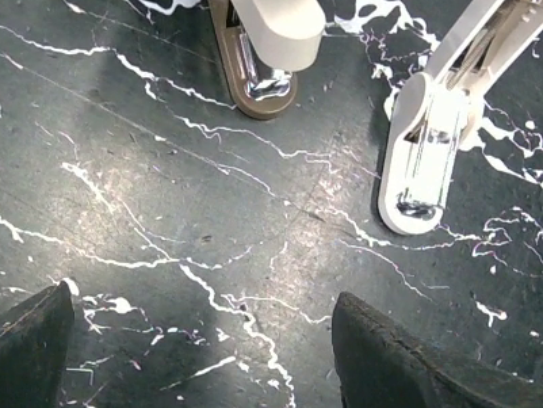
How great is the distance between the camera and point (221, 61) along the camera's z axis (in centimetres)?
22.8

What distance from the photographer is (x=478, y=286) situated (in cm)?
24.8

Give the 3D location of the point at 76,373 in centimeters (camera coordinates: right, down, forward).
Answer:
(-7.4, 6.5, 19.2)

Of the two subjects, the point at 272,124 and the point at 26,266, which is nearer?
the point at 26,266

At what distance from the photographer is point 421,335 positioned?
0.237 metres

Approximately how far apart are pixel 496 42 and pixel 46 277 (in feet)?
0.628

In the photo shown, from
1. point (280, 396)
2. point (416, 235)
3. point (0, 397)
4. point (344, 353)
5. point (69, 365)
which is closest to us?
point (0, 397)

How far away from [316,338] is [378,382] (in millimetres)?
115

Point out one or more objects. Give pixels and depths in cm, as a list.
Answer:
- white stapler [444, 128]: 23.2 cm

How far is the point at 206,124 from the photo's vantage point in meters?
0.222

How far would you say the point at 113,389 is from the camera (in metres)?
0.196

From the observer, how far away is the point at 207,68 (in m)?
0.226

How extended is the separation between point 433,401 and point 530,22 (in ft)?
0.546

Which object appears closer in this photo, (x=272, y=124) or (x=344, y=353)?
(x=344, y=353)

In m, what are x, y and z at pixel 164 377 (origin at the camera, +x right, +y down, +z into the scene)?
(-0.042, 0.068, 0.202)

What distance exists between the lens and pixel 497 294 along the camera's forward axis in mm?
251

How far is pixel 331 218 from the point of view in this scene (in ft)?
0.762

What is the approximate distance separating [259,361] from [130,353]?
52 mm
